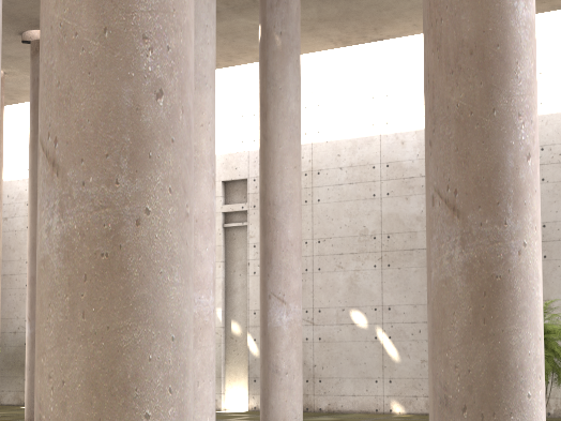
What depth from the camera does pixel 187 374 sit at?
4885 mm

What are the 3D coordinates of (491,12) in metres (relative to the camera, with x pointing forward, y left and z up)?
(6.41, -1.42, 1.33)

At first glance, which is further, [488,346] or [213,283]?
[213,283]

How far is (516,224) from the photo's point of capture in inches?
245

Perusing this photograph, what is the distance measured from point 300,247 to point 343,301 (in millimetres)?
10657

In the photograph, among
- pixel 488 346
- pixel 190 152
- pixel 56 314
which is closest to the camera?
pixel 56 314

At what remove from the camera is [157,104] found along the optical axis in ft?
16.0

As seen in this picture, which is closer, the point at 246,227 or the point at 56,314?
the point at 56,314

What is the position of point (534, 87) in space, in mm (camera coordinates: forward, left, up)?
(6519, -1756, 851)

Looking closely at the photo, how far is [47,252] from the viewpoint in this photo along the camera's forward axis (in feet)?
15.8

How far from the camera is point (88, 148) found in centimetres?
478

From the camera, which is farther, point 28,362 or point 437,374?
point 28,362

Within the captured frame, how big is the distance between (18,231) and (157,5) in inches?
1256

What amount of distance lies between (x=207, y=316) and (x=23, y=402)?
878 inches

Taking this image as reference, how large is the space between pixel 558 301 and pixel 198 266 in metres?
13.6

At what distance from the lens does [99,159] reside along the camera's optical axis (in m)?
4.76

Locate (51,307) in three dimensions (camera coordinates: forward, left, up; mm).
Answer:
(4748, 1119, -482)

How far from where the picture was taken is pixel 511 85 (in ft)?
20.8

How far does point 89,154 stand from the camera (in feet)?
15.6

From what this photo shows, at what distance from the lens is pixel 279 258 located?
17618 mm

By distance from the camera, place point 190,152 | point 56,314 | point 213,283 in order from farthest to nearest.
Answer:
point 213,283 > point 190,152 > point 56,314

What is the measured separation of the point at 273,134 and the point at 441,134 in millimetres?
11637

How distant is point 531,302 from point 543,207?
65.5 feet
